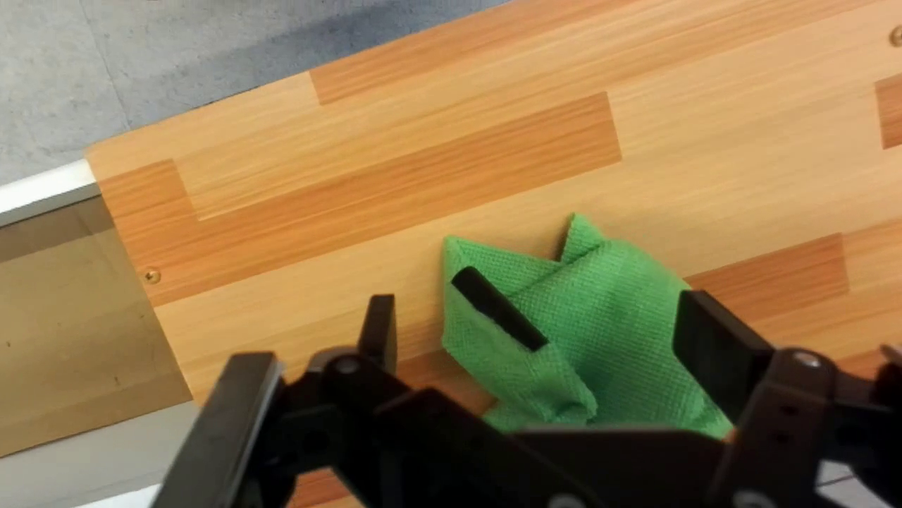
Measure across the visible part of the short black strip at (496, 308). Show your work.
Real size ≈ 4.7 cm
Edge pixels: (459, 271), (537, 349)
Size in the image = √((537 - 459)² + (349 - 271)²) = 110 px
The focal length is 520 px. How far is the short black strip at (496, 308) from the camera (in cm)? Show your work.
Distance = focal length × real size / size in the image = 520 × 4.7 / 110 = 22.2 cm
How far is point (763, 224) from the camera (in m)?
0.227
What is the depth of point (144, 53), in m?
0.759
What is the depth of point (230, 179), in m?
0.231
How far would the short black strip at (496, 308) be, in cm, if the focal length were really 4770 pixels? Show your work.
Distance = focal length × real size / size in the image = 4770 × 4.7 / 110 = 203.8 cm
